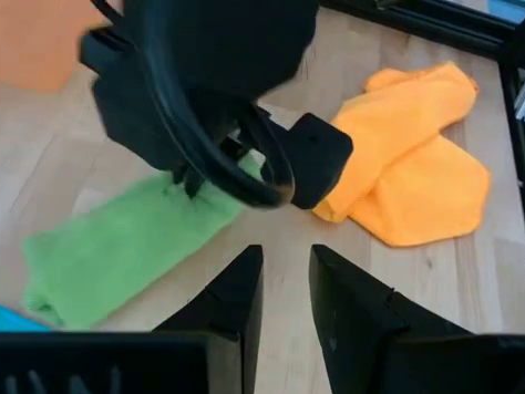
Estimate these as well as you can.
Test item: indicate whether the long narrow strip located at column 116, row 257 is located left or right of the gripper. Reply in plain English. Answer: I'm going with left.
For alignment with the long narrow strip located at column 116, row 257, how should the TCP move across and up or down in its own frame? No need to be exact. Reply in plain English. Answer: The gripper should go 5 inches left and 3 inches down.
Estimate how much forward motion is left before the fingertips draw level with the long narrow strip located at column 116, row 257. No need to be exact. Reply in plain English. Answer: About 6 inches, forward only.
